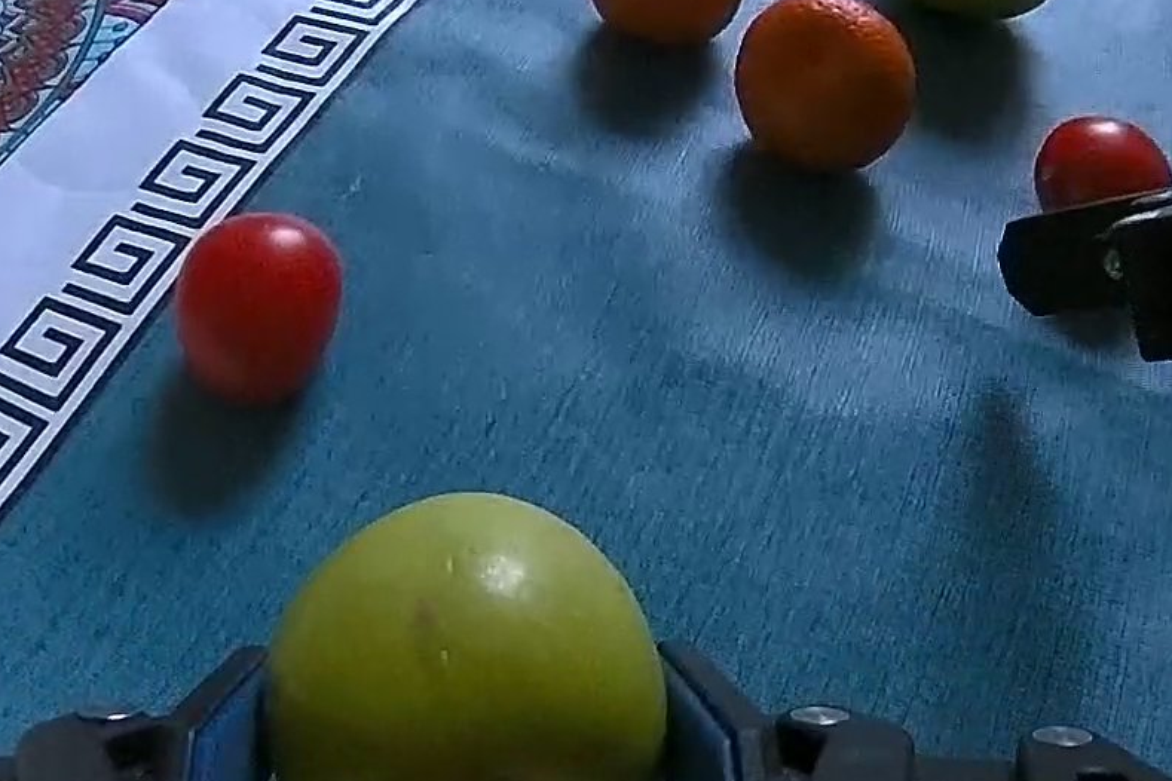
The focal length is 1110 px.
### Loading items starting from the right side of the image, is the tomato seen at (259, 278) loaded after or before the large green fruit seen at (465, 706)?
after

### If the orange seen at (820, 70) were pushed directly away from the tomato seen at (259, 278), would it move to the right or left in the image?
right

### Sliding the large green fruit seen at (465, 706) toward the orange seen at (820, 70)? Push it right or left, as the camera sees it?
right

### Judging sizes from this photo as if everything were the same distance away, would you underestimate or overestimate the size of the orange seen at (820, 70) relative to the large green fruit seen at (465, 706)?
underestimate

### If you index the photo as a matrix with rows counted from the top, does the orange seen at (820, 70) sit in an earlier row than the tomato seen at (259, 278)?
yes

